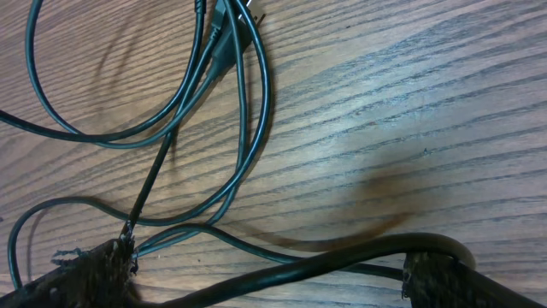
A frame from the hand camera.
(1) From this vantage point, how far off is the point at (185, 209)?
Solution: About 0.178 m.
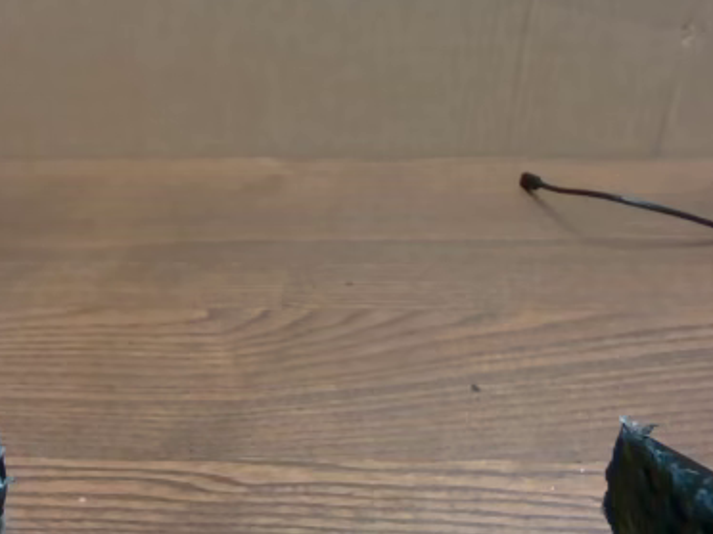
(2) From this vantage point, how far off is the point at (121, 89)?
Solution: About 0.581 m.
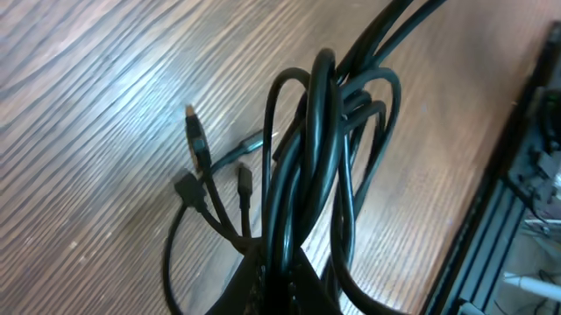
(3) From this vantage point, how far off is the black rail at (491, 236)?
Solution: About 0.287 m.
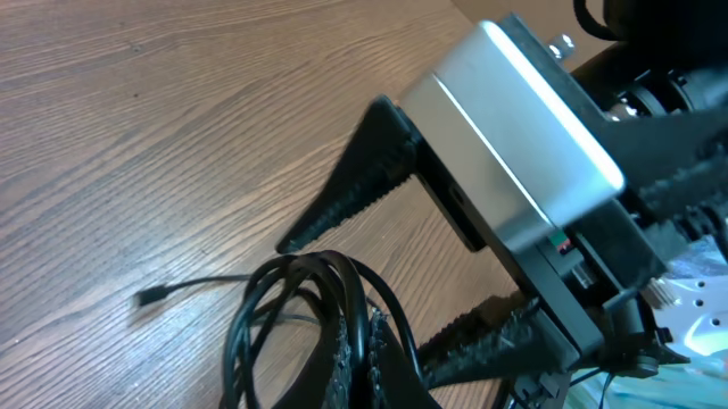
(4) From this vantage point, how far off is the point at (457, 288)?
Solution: About 0.480 m.
